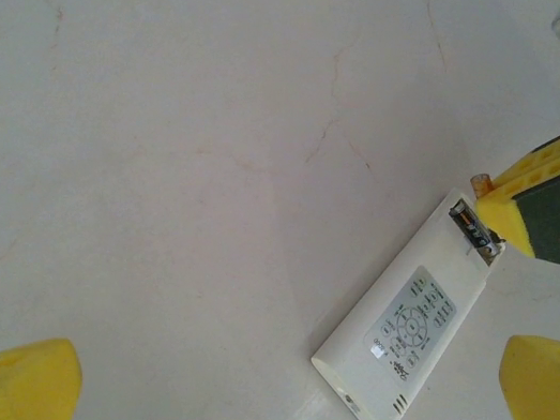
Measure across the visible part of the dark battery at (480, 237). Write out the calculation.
Real size: about 4.2 cm
Opposite edges: (455, 206), (495, 256)
Apparent size = sqrt((495 - 455)^2 + (256 - 206)^2) = 64 px
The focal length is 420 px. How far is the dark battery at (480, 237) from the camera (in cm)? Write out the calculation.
Distance = focal length * real size / apparent size = 420 * 4.2 / 64 = 27.6 cm
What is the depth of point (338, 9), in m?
0.294
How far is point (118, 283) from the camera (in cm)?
18.5
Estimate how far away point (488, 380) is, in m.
0.257
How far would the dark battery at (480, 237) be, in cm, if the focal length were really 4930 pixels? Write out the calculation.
Distance = focal length * real size / apparent size = 4930 * 4.2 / 64 = 323.5 cm
